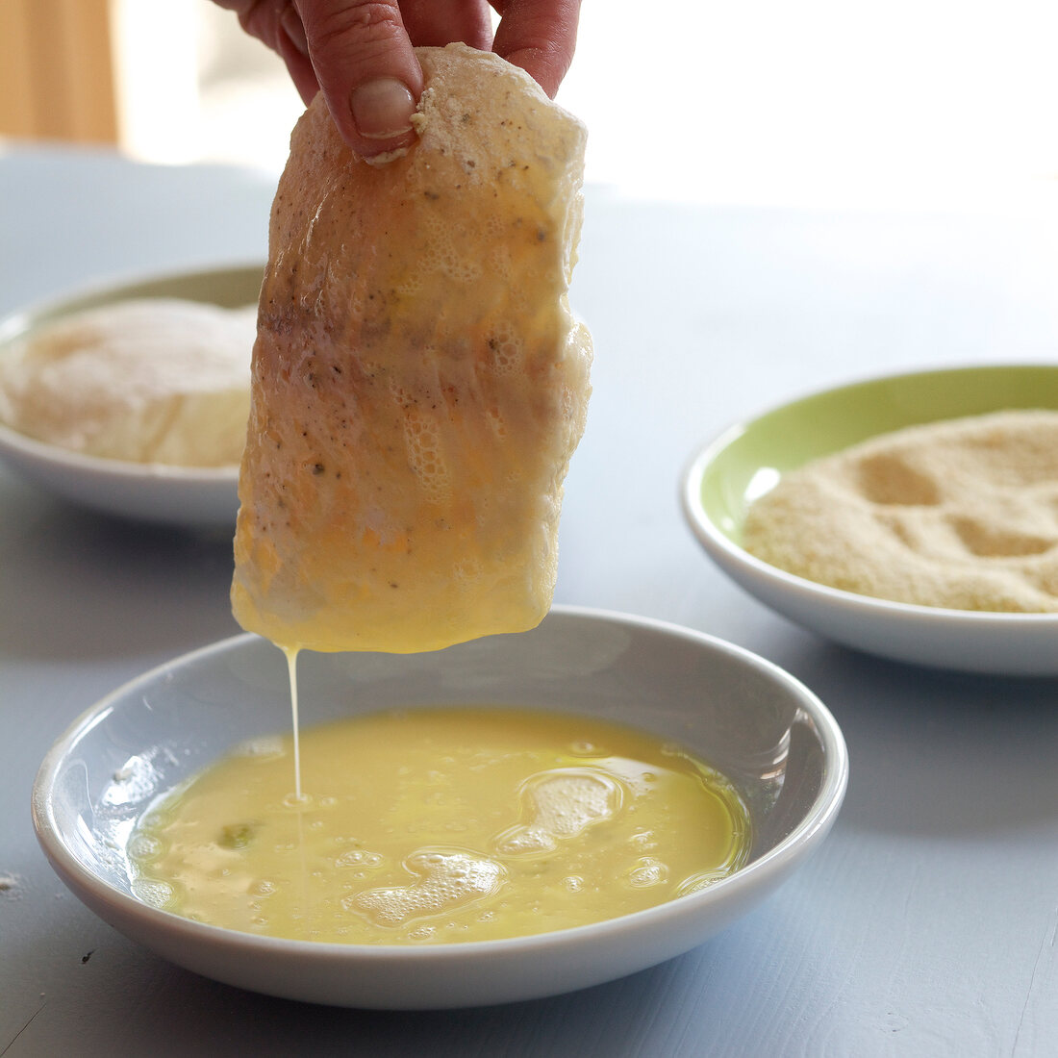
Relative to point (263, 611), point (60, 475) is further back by 16.1cm.
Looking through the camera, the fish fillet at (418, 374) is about 43.2cm away.
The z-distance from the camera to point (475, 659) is 52.4cm.
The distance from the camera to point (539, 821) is 46.4cm.
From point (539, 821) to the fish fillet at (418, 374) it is 9.9cm.
